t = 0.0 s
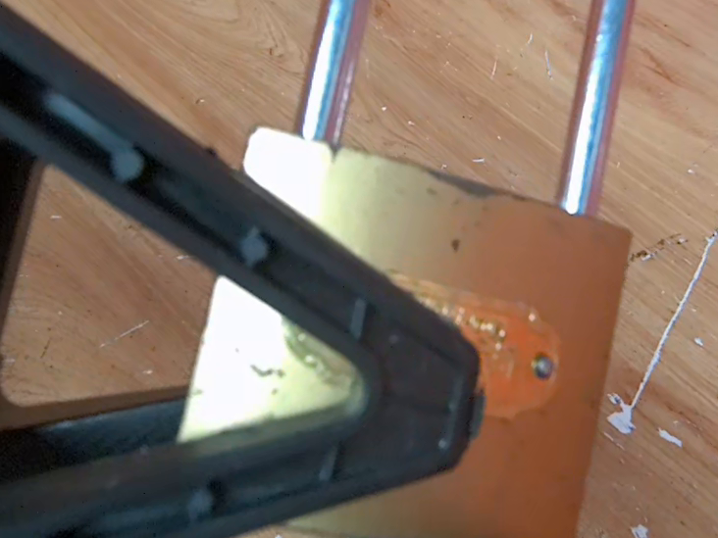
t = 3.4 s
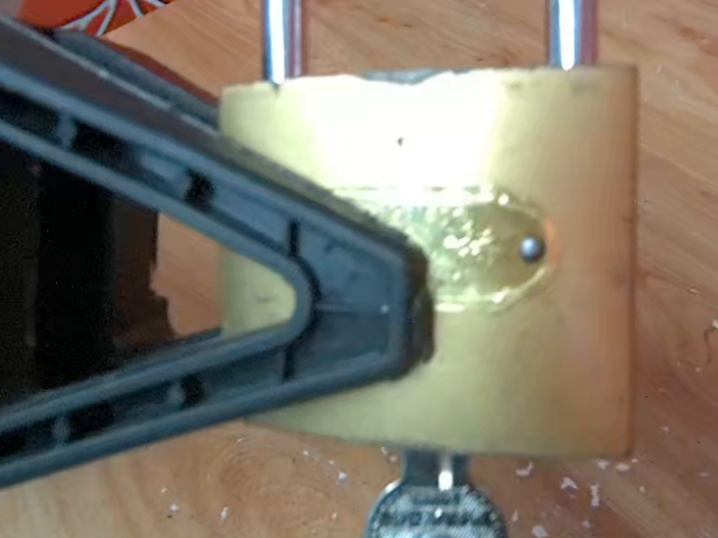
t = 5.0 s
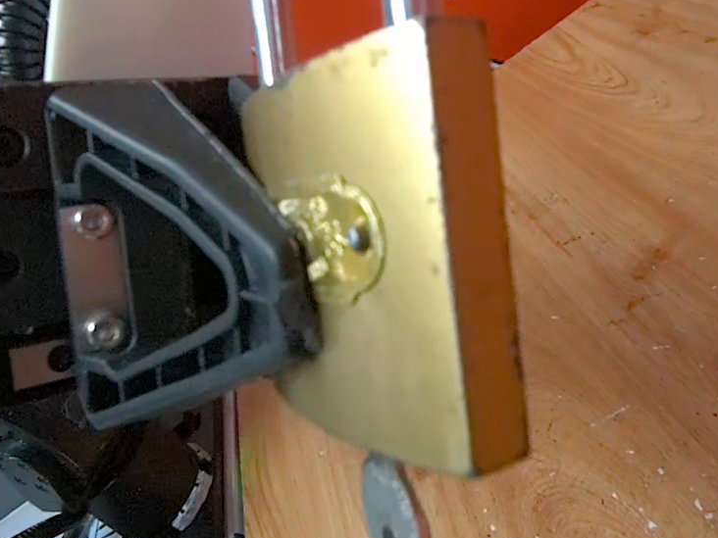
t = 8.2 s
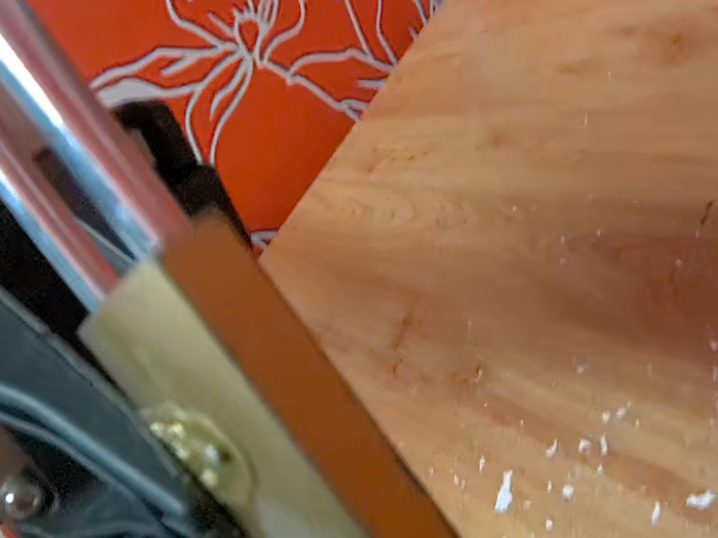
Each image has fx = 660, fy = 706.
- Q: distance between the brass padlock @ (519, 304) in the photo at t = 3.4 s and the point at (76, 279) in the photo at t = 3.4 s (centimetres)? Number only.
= 7.3
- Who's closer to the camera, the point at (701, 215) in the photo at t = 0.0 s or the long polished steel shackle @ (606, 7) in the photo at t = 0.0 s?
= long polished steel shackle @ (606, 7) in the photo at t = 0.0 s
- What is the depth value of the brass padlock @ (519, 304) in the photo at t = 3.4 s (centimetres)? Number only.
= 8.1
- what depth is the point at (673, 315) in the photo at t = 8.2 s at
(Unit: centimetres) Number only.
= 33.2
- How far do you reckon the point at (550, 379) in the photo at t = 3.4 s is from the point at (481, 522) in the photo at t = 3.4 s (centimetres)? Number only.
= 2.6
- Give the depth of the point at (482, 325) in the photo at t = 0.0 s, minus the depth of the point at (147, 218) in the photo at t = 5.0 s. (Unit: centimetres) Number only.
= -4.9
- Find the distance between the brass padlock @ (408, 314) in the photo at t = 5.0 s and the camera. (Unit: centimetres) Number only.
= 7.4
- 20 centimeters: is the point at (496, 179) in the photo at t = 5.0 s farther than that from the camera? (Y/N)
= N.
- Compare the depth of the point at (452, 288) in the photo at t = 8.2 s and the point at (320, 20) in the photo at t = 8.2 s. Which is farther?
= point at (320, 20) in the photo at t = 8.2 s
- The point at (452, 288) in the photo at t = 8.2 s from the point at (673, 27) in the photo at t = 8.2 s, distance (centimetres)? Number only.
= 24.7
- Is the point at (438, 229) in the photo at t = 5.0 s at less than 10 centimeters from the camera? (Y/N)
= Y.
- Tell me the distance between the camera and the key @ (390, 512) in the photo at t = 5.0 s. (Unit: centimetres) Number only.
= 9.5
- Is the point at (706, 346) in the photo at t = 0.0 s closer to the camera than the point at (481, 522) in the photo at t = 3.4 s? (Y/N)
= N.
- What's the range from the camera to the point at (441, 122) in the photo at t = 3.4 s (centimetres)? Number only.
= 8.0
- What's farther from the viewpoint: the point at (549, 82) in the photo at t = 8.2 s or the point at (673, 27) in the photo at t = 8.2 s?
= point at (549, 82) in the photo at t = 8.2 s
